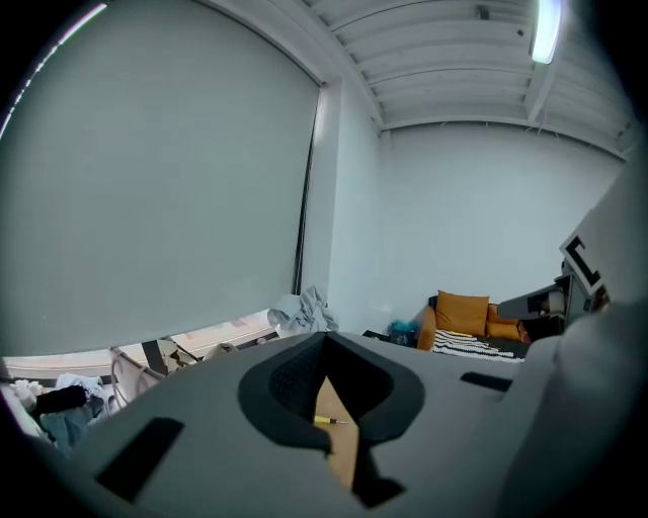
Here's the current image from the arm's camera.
Looking through the camera, the spot at pixel (207, 336) is about 30 in away.
The Euclidean distance from the spot at pixel (255, 162) to the spot at pixel (270, 285) measures 29 in.
A string stretched from the spot at pixel (223, 241) to the spot at pixel (207, 336) would measure 25 in.
The camera depth at the spot at pixel (254, 199) is 30 in.
In this photo, of the spot at pixel (201, 274) and the spot at pixel (270, 285), the more distant one is the spot at pixel (270, 285).
